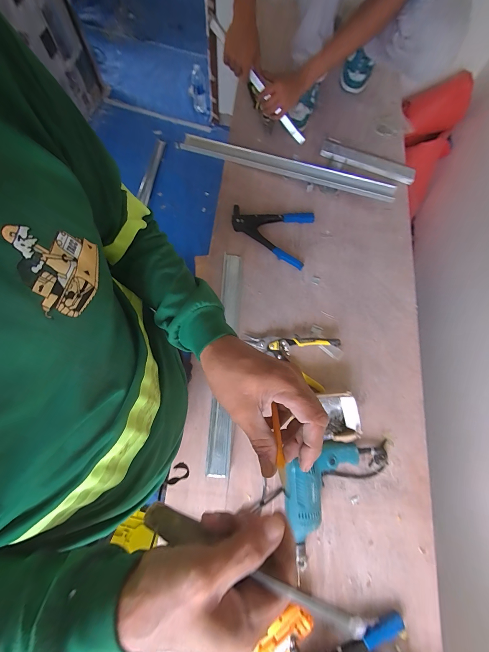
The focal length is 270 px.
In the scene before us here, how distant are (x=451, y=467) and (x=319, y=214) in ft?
6.129

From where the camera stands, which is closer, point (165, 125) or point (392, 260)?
point (392, 260)

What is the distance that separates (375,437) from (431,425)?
5.092 feet

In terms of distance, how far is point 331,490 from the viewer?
24.13 inches

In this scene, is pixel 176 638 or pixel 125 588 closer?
pixel 176 638

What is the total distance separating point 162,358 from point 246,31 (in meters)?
0.827

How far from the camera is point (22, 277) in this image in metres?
0.185

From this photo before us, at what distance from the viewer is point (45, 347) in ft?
0.665

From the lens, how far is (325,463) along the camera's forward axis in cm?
58.9

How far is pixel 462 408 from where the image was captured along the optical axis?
5.684ft

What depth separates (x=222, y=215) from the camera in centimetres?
78.4

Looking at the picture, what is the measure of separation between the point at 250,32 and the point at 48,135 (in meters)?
0.773

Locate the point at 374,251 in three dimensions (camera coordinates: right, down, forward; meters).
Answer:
(0.375, -0.215, 0.782)

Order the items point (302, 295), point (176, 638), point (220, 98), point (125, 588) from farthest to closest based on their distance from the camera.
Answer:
point (220, 98) → point (302, 295) → point (125, 588) → point (176, 638)

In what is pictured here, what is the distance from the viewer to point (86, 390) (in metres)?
0.240

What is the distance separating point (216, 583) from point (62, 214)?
290 mm

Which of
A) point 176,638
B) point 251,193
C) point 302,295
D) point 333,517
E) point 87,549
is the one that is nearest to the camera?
point 176,638

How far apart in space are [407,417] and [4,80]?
0.828 m

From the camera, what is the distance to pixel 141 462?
0.315 meters

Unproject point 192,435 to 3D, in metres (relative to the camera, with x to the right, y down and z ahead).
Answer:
(-0.120, 0.254, 0.629)

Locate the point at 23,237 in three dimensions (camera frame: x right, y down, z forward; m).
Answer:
(-0.149, -0.060, 0.183)

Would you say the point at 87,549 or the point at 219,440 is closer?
the point at 87,549

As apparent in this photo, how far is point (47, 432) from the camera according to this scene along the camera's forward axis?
0.710 ft
